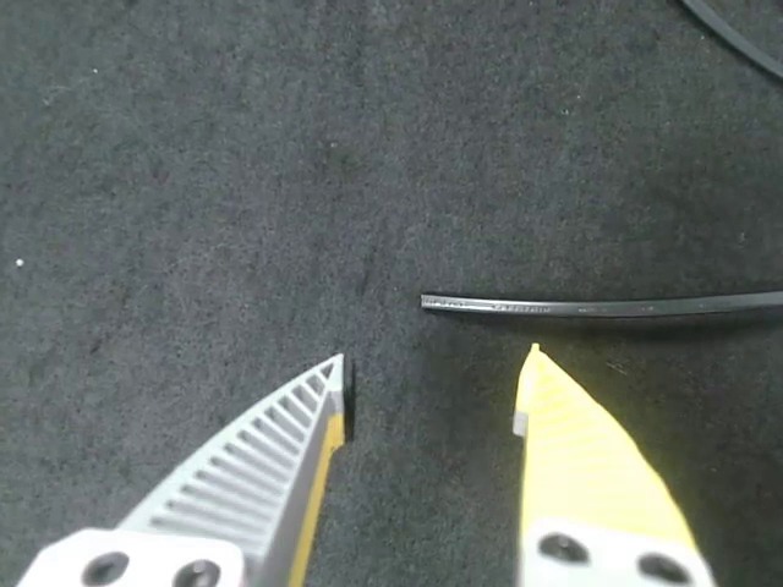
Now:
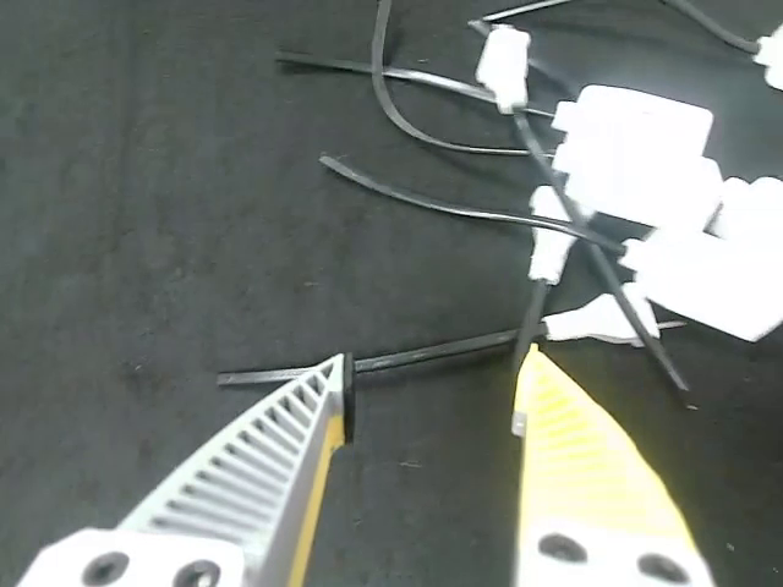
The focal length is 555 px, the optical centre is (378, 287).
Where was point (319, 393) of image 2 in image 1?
on the gripper
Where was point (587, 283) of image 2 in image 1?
out of view
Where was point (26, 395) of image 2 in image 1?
[196, 129]
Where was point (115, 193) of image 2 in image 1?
out of view
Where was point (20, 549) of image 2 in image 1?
[156, 302]
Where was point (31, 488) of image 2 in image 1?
[182, 239]
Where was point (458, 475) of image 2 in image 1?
[668, 395]
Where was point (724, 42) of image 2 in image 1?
out of view
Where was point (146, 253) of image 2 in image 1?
out of view
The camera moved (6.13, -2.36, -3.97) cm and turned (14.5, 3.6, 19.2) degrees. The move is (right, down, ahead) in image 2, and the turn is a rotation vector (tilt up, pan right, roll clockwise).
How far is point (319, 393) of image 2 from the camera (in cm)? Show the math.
Same point in image 1: it moves with the camera, so can't triangulate
Depth by eye ≈ 11.7 cm
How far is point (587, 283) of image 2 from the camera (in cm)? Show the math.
Same point in image 1: out of view, so can't triangulate
Depth by eye ≈ 22.7 cm
